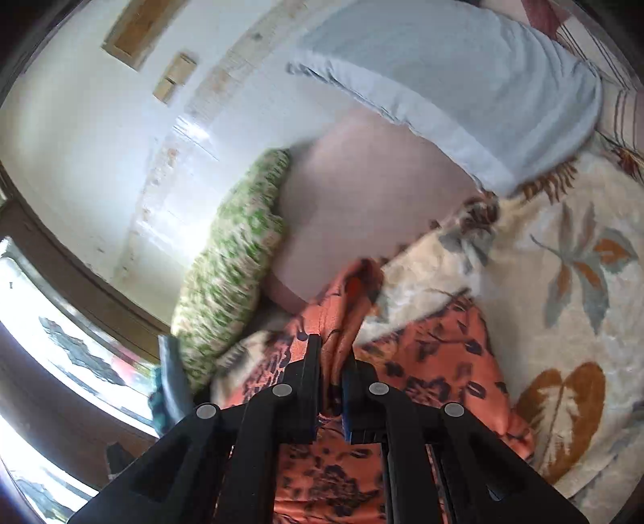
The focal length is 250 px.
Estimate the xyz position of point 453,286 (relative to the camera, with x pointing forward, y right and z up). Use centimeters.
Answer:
(30.4, 17.2, -1.4)

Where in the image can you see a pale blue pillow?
(463, 81)

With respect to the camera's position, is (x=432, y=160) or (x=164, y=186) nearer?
(x=432, y=160)

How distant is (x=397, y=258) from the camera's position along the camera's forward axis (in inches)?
16.42

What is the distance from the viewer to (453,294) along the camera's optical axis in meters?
0.298

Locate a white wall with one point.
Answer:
(101,133)

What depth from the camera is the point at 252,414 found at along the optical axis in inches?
2.47

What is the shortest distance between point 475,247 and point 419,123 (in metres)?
0.195

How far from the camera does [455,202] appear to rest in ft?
1.252

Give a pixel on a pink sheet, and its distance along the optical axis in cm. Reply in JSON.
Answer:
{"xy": [362, 202], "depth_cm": 43.5}

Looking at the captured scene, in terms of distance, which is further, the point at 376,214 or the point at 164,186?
the point at 164,186

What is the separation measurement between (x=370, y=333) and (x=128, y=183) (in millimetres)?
998

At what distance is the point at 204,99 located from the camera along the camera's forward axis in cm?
52.5

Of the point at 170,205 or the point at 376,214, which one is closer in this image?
the point at 376,214

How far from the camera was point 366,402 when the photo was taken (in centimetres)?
7.3

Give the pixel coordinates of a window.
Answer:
(48,323)

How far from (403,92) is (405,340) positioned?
1.126ft

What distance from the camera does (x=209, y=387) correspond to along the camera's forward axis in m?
0.630

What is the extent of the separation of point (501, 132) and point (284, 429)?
0.346m

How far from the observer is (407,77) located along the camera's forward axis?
0.251 meters

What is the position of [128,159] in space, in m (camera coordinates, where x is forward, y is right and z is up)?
(0.618, -0.730, 0.429)

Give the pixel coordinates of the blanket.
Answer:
(564, 262)

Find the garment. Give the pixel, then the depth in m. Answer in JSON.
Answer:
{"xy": [435, 355], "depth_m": 0.244}
